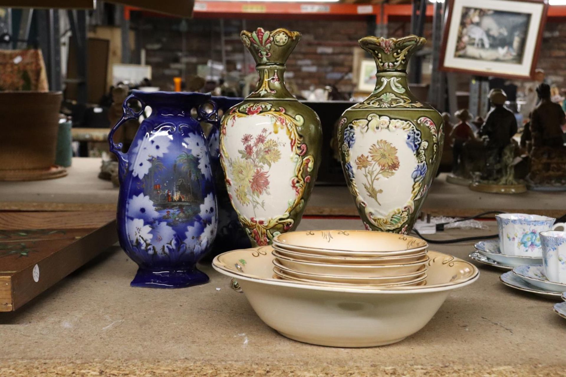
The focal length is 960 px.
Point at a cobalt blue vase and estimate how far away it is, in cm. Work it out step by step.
Pixel: (167, 188)
Opposite edges: (166, 287), (167, 92)
Size in the image = √((167 − 166)² + (287 − 92)²) = 195 px
True size ≈ 27.0 cm
Depth = focal length × true size ÷ size in the image = 960 × 27.0 ÷ 195 = 132.9 cm
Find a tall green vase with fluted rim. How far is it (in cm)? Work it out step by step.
Pixel: (269, 145)
Opposite edges: (268, 243), (271, 31)
Size in the image = √((271 − 268)² + (243 − 31)²) = 212 px
True size ≈ 28.5 cm
Depth = focal length × true size ÷ size in the image = 960 × 28.5 ÷ 212 = 129.1 cm
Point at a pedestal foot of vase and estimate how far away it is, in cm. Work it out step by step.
Pixel: (169, 279)
Opposite edges: (132, 280), (208, 278)
Size in the image = √((208 − 132)² + (280 − 278)²) = 76 px
True size ≈ 10.7 cm
Depth = focal length × true size ÷ size in the image = 960 × 10.7 ÷ 76 = 135.2 cm
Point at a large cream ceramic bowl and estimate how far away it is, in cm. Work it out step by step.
Pixel: (343, 302)
Opposite edges: (214, 268), (475, 279)
Size in the image = √((475 − 214)² + (279 − 268)²) = 261 px
True size ≈ 29.7 cm
Depth = focal length × true size ÷ size in the image = 960 × 29.7 ÷ 261 = 109.2 cm
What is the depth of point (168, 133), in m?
1.33
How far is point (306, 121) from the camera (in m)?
1.28
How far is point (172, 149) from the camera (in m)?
1.32
